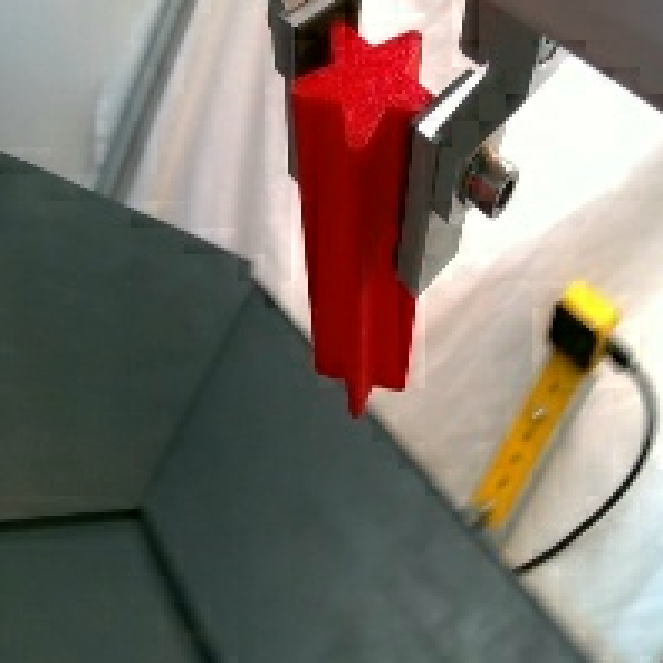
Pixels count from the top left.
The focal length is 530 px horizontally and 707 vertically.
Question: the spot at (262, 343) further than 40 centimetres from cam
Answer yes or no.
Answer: Yes.

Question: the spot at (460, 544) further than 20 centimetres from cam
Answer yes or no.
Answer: Yes.

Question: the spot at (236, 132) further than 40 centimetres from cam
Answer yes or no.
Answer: Yes.

